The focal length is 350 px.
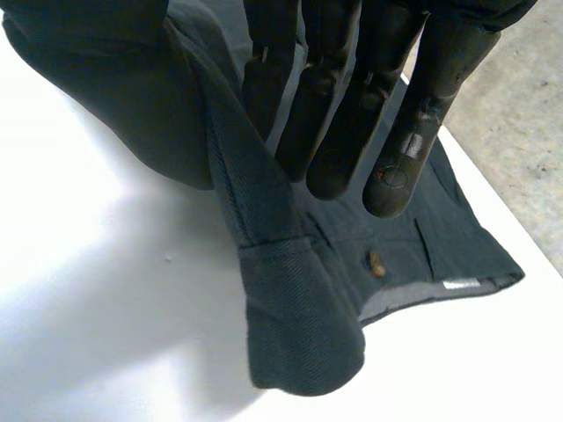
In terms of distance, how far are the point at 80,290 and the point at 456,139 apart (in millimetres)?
651

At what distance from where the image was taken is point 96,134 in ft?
0.775

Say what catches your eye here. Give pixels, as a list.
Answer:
- small brown button [376, 264]

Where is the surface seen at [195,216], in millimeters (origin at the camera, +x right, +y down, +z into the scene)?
(-57, 6, 239)

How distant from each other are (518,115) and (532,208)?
0.518ft

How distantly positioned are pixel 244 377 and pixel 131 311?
0.076m

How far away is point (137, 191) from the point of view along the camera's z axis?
0.229 metres

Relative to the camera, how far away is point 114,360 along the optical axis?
0.177m

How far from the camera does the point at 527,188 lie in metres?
0.578

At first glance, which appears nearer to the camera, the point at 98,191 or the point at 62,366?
the point at 62,366

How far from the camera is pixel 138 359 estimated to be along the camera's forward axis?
18.2 cm

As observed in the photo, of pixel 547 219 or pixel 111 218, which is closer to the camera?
pixel 111 218

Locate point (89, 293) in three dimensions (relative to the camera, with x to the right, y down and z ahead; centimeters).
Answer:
(-10.3, 4.6, 18.7)

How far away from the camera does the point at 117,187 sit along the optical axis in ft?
0.735

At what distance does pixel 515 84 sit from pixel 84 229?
2.162 ft

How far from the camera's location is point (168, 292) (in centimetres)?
20.6

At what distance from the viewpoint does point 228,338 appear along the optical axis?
21.0 cm

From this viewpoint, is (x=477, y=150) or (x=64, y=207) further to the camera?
(x=477, y=150)
